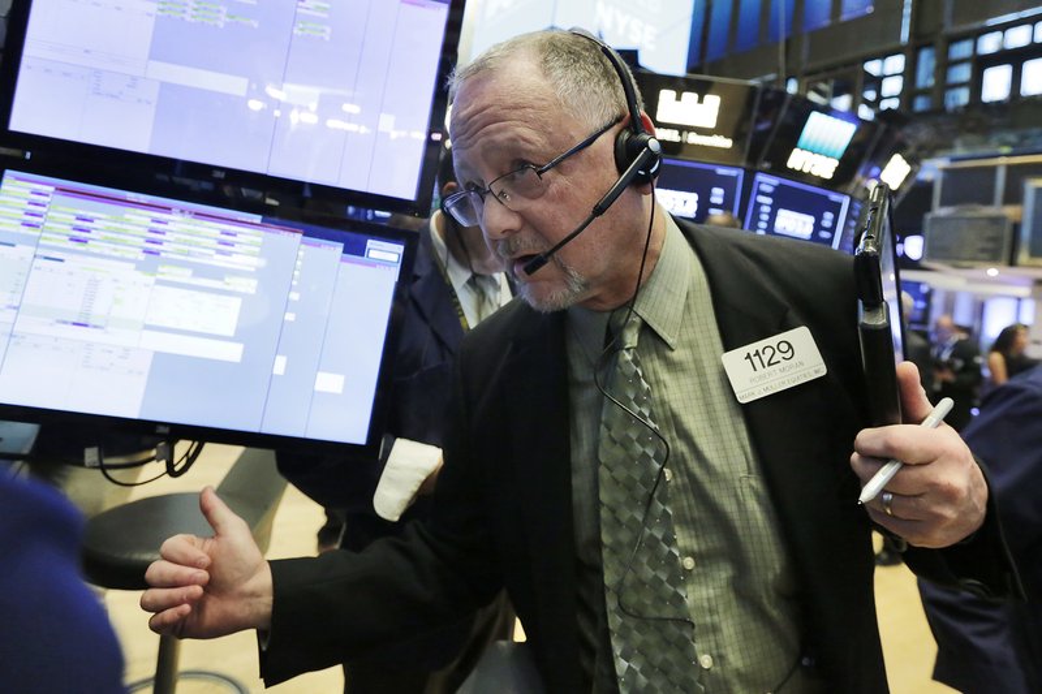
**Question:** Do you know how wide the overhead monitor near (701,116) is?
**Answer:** 17.9 inches

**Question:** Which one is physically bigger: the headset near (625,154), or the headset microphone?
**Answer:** the headset

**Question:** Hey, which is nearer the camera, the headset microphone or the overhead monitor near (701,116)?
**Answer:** the headset microphone

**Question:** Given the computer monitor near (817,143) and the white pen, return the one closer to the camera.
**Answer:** the white pen

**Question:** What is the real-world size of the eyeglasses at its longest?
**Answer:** 6.7 inches

